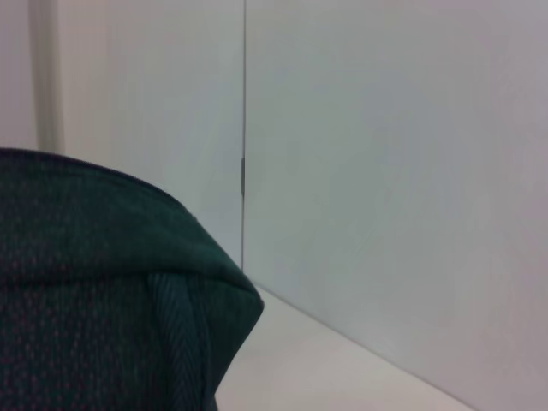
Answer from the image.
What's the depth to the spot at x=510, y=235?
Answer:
The spot at x=510, y=235 sits about 33.6 cm away.
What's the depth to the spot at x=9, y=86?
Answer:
The spot at x=9, y=86 sits about 117.5 cm away.
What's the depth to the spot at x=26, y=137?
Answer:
The spot at x=26, y=137 sits about 121.4 cm away.
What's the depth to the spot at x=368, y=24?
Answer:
The spot at x=368, y=24 sits about 38.8 cm away.
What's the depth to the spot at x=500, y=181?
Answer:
The spot at x=500, y=181 sits about 33.5 cm away.
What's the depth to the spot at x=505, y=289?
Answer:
The spot at x=505, y=289 sits about 34.5 cm away.
